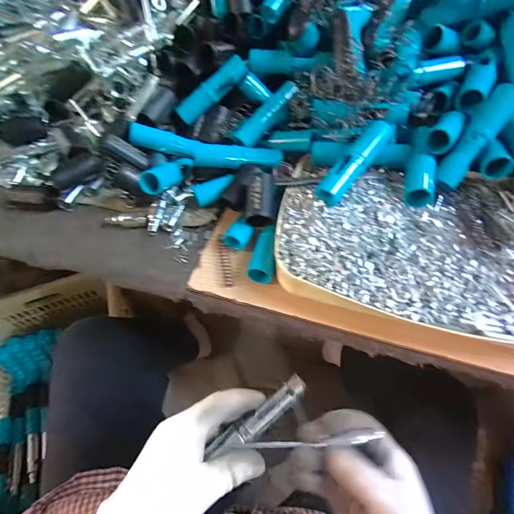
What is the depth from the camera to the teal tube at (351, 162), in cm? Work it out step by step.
Edge pixels: (389, 123), (322, 200)
Real size across the line of sight ≈ 12.0 cm
Size in the image = √((389 - 322)² + (200 - 123)²) = 102 px
Focal length ≈ 320 px
Distance from the camera = focal length · real size / size in the image = 320 · 12.0 / 102 = 37.6 cm
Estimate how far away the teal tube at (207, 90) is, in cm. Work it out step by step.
Edge pixels: (180, 119), (244, 61)
Real size across the line of sight ≈ 12.9 cm
Size in the image = √((244 - 180)² + (119 - 61)²) = 86 px
Distance from the camera = focal length · real size / size in the image = 320 · 12.9 / 86 = 48.0 cm
